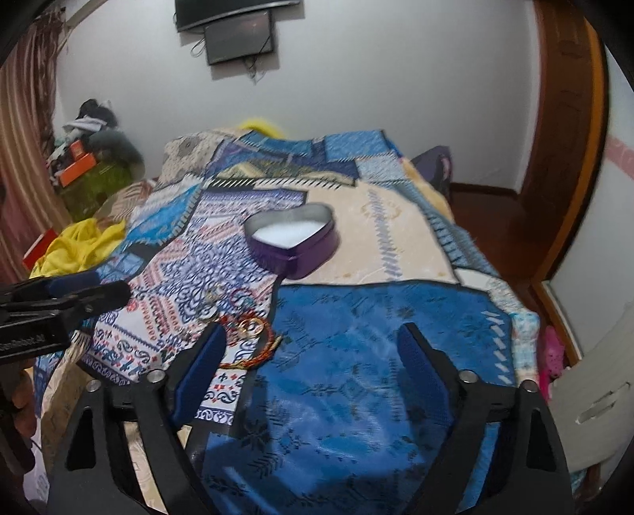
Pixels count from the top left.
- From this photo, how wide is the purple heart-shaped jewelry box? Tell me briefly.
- 91 mm, roughly.
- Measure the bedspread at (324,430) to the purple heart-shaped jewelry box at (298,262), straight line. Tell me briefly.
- Close to 140 mm.
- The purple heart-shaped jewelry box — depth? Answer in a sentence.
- It's 217 mm away.
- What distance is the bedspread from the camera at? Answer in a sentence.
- The camera is 117 mm from the bedspread.
